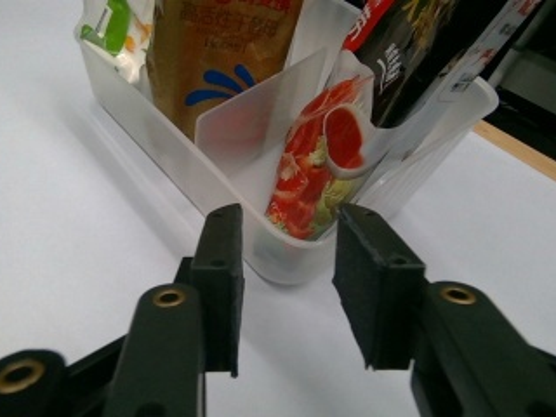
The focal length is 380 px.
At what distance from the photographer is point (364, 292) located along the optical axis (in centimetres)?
8.3

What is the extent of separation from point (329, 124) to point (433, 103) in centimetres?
4.9

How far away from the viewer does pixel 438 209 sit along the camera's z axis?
274 mm

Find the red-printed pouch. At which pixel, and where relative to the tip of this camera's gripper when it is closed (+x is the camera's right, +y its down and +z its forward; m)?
[317, 164], offset (0.015, -0.027, 0.066)

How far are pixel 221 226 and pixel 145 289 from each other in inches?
4.49

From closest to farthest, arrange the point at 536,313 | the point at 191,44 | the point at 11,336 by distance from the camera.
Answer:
the point at 11,336
the point at 191,44
the point at 536,313

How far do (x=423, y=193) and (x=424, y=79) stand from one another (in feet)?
0.558

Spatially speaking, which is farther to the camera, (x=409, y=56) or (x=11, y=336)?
(x=11, y=336)

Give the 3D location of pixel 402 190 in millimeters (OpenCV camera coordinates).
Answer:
(68, -10, 212)

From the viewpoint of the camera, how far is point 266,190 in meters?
0.245

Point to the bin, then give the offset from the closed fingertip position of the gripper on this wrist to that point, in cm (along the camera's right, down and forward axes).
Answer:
(273,252), offset (-0.5, 1.4, 6.3)

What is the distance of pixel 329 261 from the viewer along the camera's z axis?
210 mm

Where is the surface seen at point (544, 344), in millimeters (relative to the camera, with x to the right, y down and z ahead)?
(149, 76, 218)

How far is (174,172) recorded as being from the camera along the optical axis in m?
0.219

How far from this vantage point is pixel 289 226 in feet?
0.608

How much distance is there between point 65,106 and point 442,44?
0.814ft

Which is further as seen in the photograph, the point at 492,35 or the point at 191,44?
the point at 191,44

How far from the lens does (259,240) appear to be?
17.8cm

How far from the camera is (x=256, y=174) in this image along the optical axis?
0.251 metres

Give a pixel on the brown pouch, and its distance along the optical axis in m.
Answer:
(221, 44), 0.197 m
